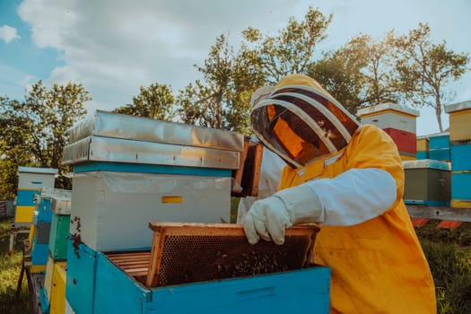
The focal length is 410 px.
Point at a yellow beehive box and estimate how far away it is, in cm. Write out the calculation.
Position in the image: (48, 277)
Opposite edges: (47, 300), (49, 256)
Size in the image = sqrt((49 - 47)^2 + (300 - 256)^2) = 44 px
True size: about 24.8 cm
Distance = focal length * true size / size in the image = 410 * 24.8 / 44 = 231.1 cm
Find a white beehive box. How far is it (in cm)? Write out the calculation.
Position in the image: (142, 204)
Opposite edges: (72, 214), (230, 195)
Size in the image = sqrt((230 - 72)^2 + (214 - 195)^2) = 159 px
True size: about 55.1 cm
Distance = focal length * true size / size in the image = 410 * 55.1 / 159 = 142.1 cm
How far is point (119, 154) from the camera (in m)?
1.349
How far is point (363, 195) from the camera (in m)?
1.148
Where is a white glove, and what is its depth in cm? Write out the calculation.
Position in the image: (282, 213)
Opposite edges: (244, 231), (318, 197)
Size in the image = sqrt((318 - 244)^2 + (231 - 197)^2) = 81 px
True size: about 21.1 cm
Distance = focal length * true size / size in the image = 410 * 21.1 / 81 = 106.8 cm
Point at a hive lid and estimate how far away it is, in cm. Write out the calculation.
Position in the image: (148, 152)
Opposite edges: (64, 149), (238, 158)
Size in the image = sqrt((238 - 64)^2 + (158 - 149)^2) = 174 px
True size: about 59.5 cm
Distance = focal length * true size / size in the image = 410 * 59.5 / 174 = 140.2 cm
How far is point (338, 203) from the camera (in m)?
1.132
